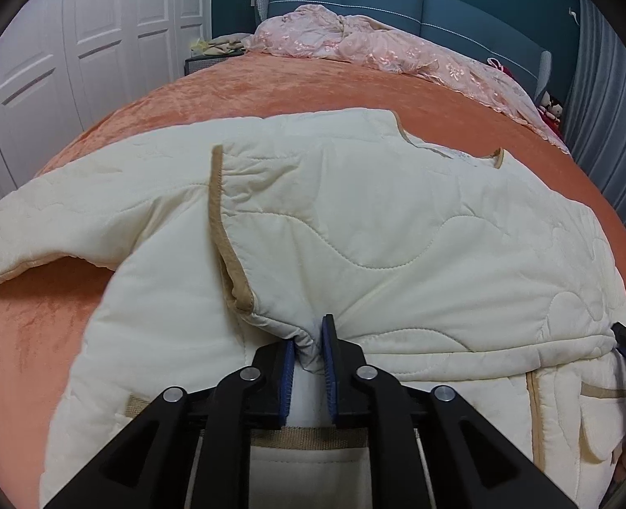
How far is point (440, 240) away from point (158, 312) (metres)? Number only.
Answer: 0.154
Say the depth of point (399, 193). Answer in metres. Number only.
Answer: 0.153
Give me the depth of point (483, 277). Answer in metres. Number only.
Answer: 0.125
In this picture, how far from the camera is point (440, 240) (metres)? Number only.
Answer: 0.135
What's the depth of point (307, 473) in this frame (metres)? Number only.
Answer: 0.068
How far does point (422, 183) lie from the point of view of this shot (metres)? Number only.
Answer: 0.160
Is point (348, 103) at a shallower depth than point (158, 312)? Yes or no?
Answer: No.
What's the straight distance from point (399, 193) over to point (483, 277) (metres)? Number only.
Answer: 0.074
